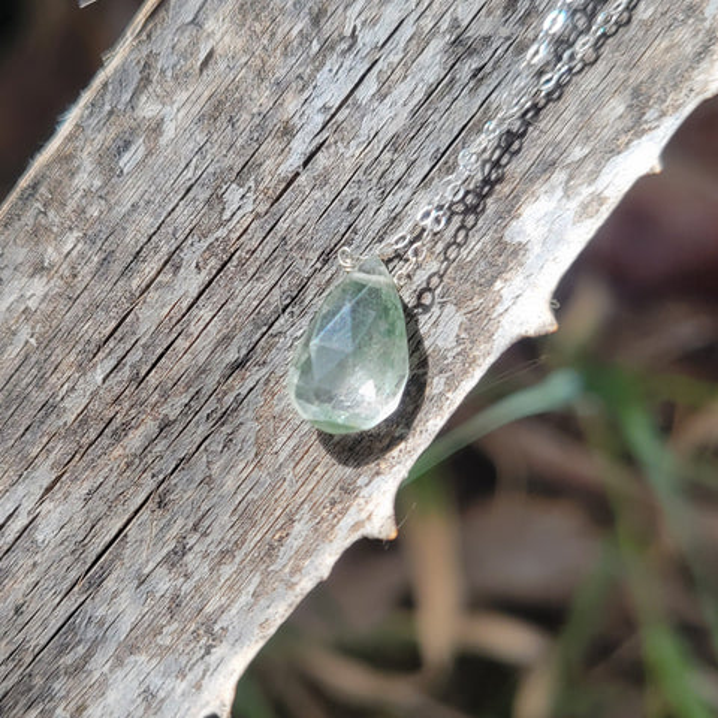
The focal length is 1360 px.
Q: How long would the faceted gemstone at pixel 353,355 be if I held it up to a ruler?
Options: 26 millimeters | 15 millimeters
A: 15 millimeters
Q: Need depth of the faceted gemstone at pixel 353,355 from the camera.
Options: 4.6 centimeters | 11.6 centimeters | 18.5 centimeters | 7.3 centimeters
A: 11.6 centimeters
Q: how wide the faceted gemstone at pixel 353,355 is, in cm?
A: 0.9 centimeters
